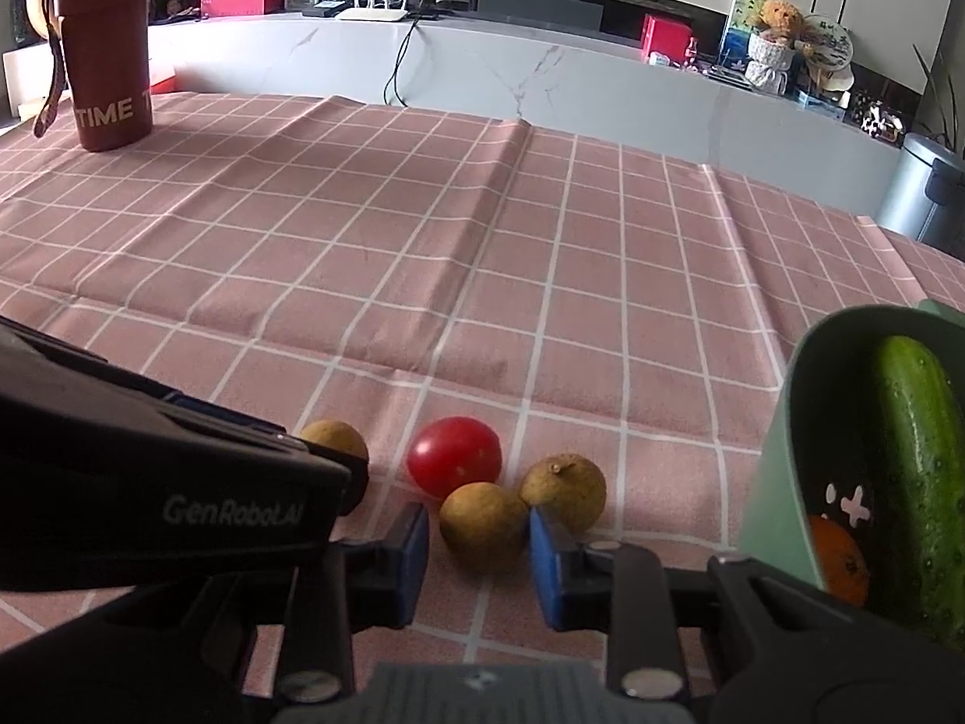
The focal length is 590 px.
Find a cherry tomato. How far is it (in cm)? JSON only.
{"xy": [454, 453], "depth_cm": 17.5}
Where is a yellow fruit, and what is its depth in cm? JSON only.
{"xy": [480, 516], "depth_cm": 15.8}
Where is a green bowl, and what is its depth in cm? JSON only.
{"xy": [809, 432], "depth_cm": 15.5}
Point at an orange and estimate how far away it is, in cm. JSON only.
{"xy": [839, 559], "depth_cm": 13.7}
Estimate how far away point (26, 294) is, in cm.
23.5
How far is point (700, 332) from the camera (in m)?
0.273
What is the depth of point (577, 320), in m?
0.266
